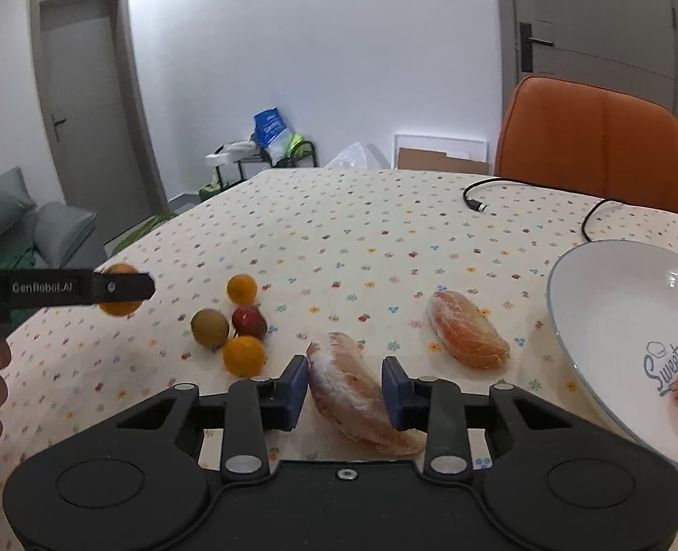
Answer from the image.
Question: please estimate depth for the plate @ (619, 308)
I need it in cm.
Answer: 19 cm

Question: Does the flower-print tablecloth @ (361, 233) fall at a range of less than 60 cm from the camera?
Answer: Yes

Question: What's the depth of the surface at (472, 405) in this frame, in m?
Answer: 0.09 m

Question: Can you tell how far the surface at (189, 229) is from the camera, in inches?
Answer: 16 in

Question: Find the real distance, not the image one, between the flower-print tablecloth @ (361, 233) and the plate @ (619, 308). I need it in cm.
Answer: 24 cm

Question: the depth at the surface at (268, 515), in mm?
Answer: 44 mm

